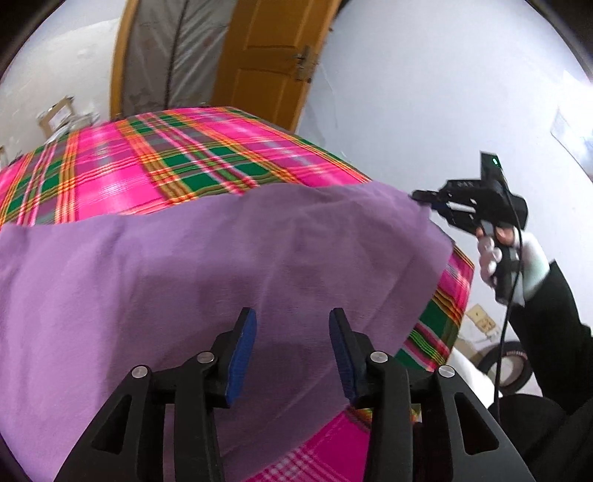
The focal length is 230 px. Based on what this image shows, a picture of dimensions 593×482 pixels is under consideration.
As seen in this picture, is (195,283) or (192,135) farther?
(192,135)

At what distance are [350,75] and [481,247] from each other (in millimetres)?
1049

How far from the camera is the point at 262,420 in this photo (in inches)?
3.72

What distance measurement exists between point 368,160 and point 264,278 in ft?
3.33

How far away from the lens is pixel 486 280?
218mm

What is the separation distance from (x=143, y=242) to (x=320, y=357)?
0.15 meters

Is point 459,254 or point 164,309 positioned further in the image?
point 459,254

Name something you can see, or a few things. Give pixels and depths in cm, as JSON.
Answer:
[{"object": "pink plaid sheet", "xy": [148, 163], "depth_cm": 24.2}]

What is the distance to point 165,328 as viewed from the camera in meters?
0.11

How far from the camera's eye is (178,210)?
178 millimetres

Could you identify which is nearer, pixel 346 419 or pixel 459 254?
pixel 346 419

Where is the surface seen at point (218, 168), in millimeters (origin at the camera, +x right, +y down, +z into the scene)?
(-97, -109, 265)

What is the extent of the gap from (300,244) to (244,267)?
0.173 ft

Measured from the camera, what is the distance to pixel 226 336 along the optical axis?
3.56 inches

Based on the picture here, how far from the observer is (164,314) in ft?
0.39

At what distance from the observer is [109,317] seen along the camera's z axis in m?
0.10

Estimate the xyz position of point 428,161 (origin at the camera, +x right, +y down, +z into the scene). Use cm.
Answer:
(56.0, -38.9, 77.9)

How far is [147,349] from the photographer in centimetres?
10.0
